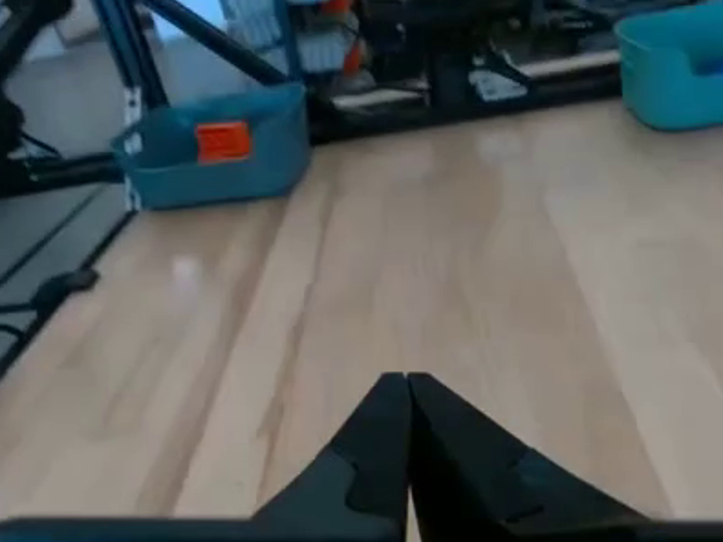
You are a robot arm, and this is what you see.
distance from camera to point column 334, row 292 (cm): 42.9
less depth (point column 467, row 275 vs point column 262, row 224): point column 467, row 275
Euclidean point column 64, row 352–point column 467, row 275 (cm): 29.9
